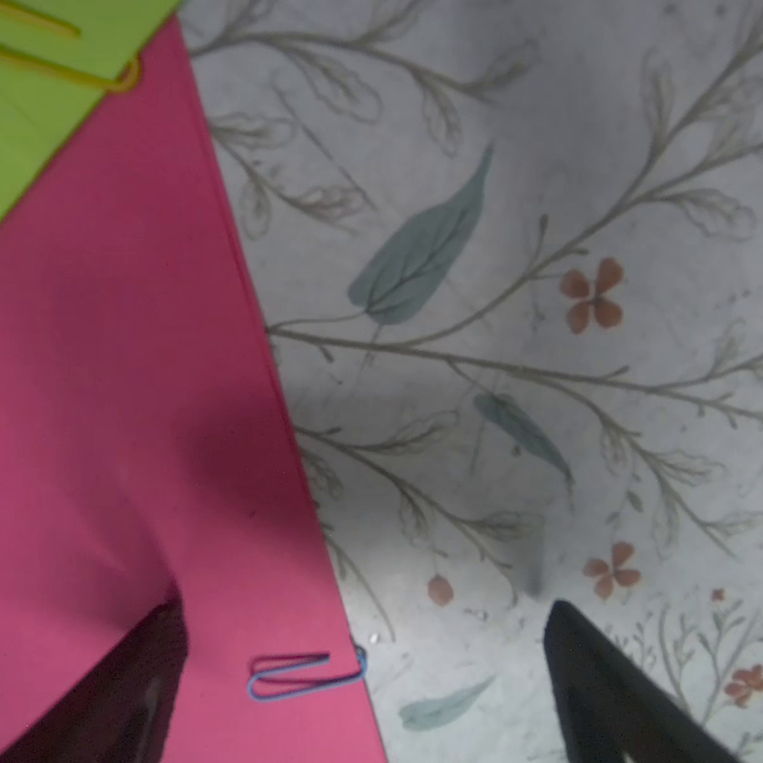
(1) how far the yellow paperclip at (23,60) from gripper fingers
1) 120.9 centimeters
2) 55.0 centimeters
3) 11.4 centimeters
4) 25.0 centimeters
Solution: 3) 11.4 centimeters
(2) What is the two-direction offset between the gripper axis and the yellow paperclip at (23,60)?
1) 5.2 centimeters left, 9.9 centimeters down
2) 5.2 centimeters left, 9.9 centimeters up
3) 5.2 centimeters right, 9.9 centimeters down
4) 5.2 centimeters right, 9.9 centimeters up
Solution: 2) 5.2 centimeters left, 9.9 centimeters up
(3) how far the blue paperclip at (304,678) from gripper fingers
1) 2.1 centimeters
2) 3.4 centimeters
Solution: 1) 2.1 centimeters
